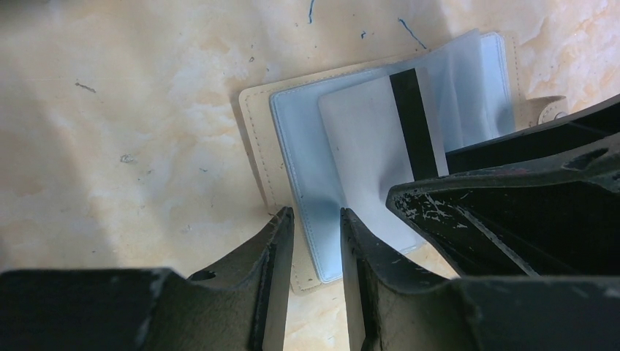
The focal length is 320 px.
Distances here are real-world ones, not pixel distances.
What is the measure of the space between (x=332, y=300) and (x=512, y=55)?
0.176 m

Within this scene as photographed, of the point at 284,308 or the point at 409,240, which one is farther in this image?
the point at 409,240

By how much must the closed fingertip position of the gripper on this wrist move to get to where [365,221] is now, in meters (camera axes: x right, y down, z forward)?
(0.026, 0.005, 0.016)

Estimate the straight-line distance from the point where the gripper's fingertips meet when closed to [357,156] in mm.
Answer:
36

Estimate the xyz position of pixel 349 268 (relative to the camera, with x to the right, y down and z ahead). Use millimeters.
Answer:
(11, 31, 106)

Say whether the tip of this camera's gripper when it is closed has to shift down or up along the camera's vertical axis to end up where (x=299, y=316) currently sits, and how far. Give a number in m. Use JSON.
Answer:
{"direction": "down", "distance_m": 0.055}

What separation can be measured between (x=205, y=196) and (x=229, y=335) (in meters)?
0.098

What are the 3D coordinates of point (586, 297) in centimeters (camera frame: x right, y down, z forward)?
(2.7, 1.2, 3.1)

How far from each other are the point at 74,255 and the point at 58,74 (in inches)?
2.88

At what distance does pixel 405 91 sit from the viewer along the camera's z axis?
15.7cm

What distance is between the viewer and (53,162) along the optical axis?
124 millimetres

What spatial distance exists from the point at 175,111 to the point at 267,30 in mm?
55

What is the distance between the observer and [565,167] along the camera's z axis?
0.275 feet

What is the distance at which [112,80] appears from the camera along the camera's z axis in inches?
4.99

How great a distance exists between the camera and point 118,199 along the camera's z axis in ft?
0.436

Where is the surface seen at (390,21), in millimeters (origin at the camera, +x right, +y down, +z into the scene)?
(38, -78, 159)

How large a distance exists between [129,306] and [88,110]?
0.126m

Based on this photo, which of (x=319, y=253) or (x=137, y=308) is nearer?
(x=137, y=308)

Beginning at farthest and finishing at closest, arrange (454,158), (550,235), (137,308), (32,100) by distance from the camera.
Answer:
(454,158) > (32,100) > (550,235) > (137,308)

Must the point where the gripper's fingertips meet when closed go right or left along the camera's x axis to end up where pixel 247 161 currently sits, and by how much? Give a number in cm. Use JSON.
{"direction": "left", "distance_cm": 3.1}

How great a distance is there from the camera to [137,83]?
12.9 centimetres

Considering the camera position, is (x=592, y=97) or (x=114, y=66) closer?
(x=114, y=66)

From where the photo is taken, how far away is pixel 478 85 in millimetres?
174

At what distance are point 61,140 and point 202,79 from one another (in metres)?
0.060

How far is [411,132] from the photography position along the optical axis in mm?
160

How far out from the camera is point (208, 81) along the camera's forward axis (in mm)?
137

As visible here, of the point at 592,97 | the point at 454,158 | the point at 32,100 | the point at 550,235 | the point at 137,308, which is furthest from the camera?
the point at 592,97
